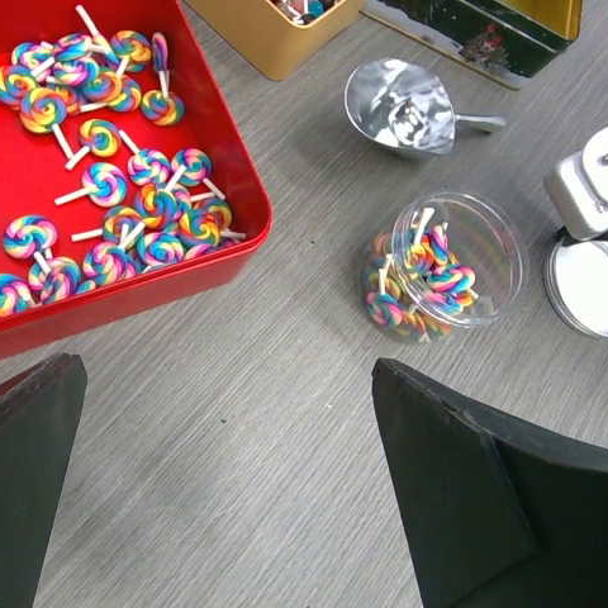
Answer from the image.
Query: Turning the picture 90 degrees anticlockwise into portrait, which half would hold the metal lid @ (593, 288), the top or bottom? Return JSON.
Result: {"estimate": "top"}
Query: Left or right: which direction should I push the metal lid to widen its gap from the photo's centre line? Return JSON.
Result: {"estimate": "right"}
